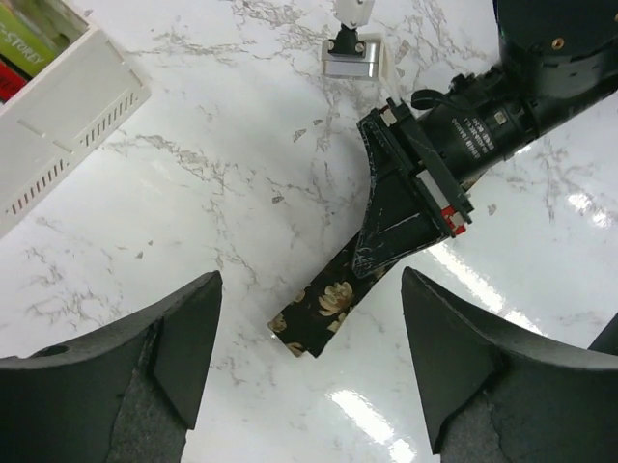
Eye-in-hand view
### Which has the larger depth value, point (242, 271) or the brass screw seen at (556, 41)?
Point (242, 271)

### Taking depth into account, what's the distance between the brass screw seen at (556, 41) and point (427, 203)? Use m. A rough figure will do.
0.11 metres

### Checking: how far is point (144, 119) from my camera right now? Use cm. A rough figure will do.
34 centimetres

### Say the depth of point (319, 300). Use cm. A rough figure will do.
28 centimetres

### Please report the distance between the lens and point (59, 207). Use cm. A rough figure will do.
32 centimetres

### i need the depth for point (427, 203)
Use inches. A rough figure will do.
10 inches

